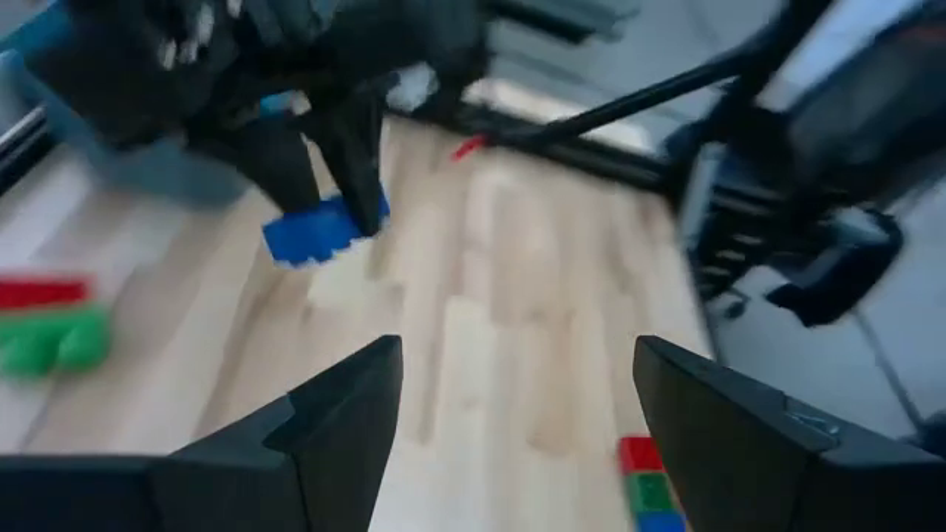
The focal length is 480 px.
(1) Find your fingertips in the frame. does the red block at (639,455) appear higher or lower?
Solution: lower
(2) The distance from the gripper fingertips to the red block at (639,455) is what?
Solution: 14.7 in
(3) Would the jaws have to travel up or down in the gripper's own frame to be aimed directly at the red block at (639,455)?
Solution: down
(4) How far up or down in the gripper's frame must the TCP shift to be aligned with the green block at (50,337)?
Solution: 4.0 in down
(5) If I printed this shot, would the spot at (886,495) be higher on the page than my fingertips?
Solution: no
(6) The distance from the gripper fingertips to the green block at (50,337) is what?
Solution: 15.0 in
